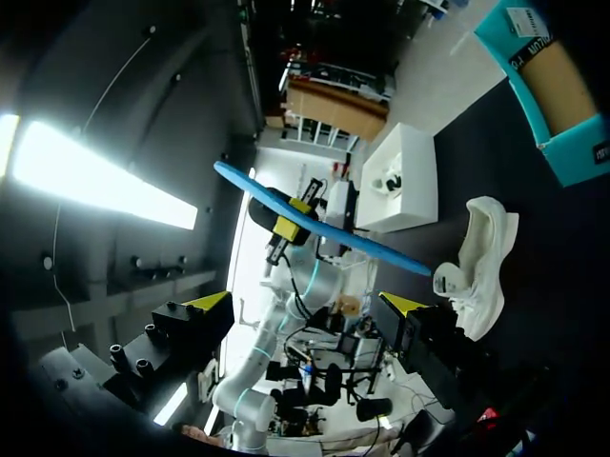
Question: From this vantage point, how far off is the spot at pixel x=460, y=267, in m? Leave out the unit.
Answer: 0.28

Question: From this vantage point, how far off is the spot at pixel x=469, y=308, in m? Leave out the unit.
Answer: 0.25

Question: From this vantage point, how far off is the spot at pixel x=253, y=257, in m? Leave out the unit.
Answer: 4.83

